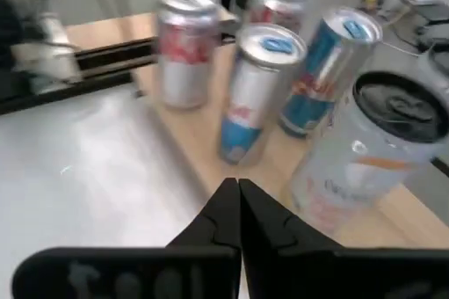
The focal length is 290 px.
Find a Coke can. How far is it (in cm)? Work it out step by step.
Position in the image: (185, 57)
Edges: (157, 46), (217, 46)
Span in pixels = 217 - 157 = 60 px
Physical span ≈ 5.9 cm
Depth = focal length · physical span / span in pixels = 290 · 5.9 / 60 = 28.5 cm
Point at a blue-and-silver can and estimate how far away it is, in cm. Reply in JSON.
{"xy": [253, 93], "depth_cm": 22.2}
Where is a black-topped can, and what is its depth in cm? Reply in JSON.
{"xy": [370, 149], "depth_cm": 14.9}
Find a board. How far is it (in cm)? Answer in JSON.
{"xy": [189, 127], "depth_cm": 33.5}
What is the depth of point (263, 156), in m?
0.319
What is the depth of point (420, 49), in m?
2.430
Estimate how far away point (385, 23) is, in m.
2.681
